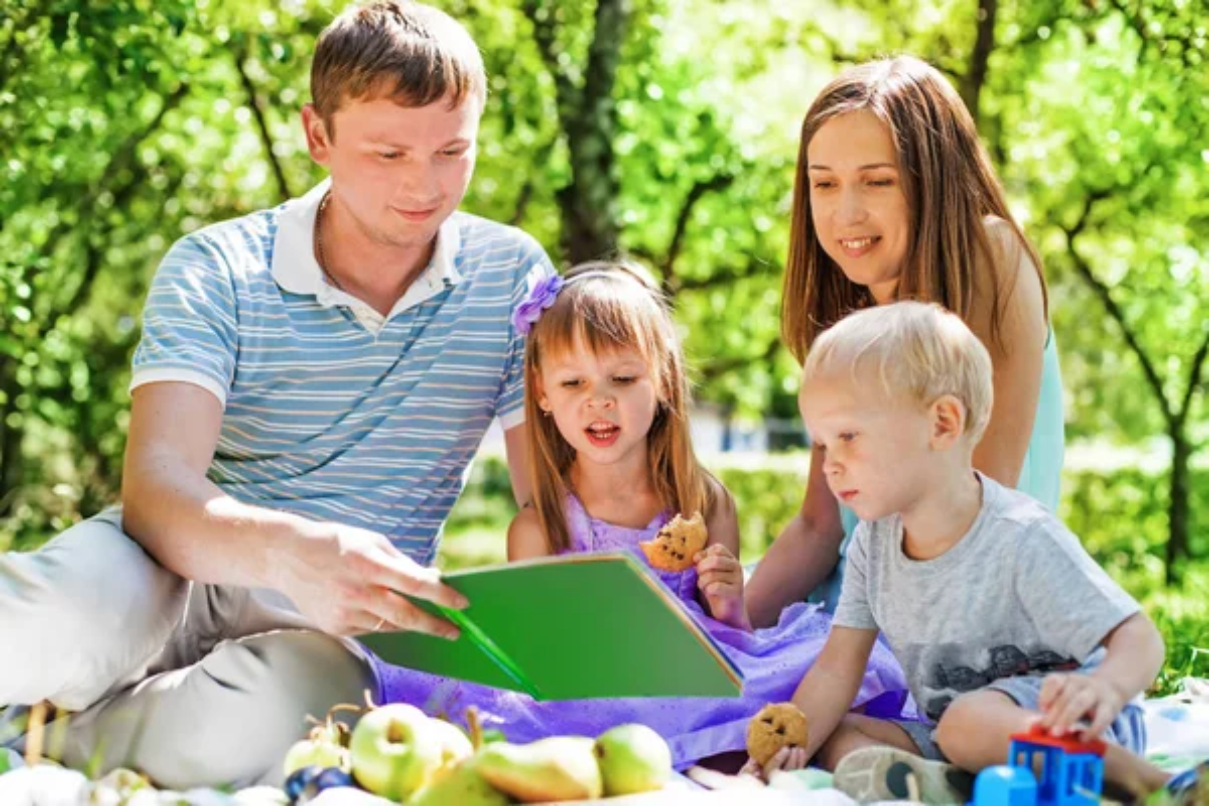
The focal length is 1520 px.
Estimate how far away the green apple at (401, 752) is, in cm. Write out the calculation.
Edges: (396, 703), (396, 801)
Real size ≈ 15.7 cm
Apparent size = 801 - 703 = 98 px
Depth = focal length × real size / apparent size = 1520 × 15.7 / 98 = 243.5 cm
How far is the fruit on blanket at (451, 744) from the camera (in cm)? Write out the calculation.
Edges: (437, 717), (450, 764)
Real size ≈ 8.0 cm
Apparent size = √((450 - 437)² + (764 - 717)²) = 49 px
Depth = focal length × real size / apparent size = 1520 × 8.0 / 49 = 248.2 cm
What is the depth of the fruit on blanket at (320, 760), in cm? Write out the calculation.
Edges: (283, 760), (349, 754)
Real size ≈ 11.2 cm
Apparent size = √((349 - 283)² + (760 - 754)²) = 66 px
Depth = focal length × real size / apparent size = 1520 × 11.2 / 66 = 257.9 cm
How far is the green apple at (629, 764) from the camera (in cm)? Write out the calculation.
Edges: (597, 760), (671, 760)
Real size ≈ 12.1 cm
Apparent size = 671 - 597 = 74 px
Depth = focal length × real size / apparent size = 1520 × 12.1 / 74 = 248.5 cm
